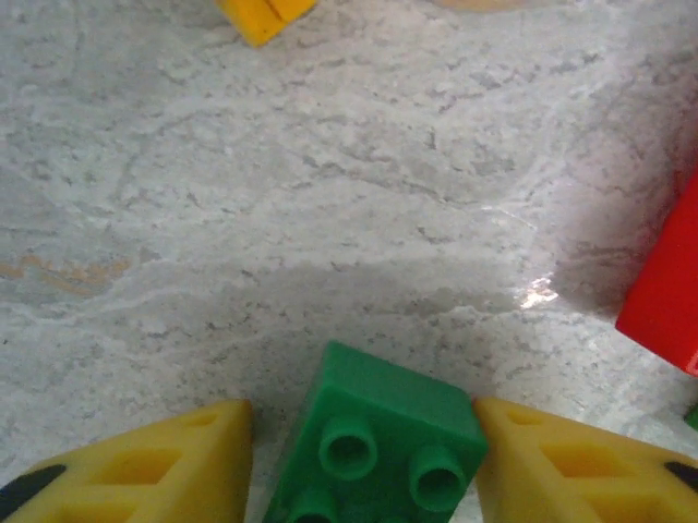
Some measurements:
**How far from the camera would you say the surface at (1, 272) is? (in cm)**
9 centimetres.

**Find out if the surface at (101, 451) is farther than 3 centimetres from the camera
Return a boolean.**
True

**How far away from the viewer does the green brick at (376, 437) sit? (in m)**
0.07 metres.

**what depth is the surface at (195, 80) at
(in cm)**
8 centimetres.

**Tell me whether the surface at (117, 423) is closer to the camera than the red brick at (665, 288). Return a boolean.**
False

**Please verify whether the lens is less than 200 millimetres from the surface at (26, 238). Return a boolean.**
True

